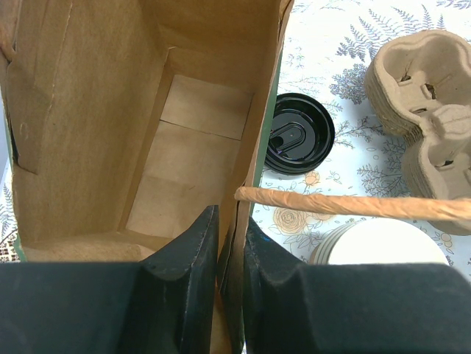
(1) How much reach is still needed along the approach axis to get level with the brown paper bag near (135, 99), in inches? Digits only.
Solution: 5.1
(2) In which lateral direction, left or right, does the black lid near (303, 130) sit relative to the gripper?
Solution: right
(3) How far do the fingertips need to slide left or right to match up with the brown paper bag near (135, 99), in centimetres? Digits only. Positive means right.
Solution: -8.1
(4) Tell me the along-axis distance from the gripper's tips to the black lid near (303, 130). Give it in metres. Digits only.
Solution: 0.181
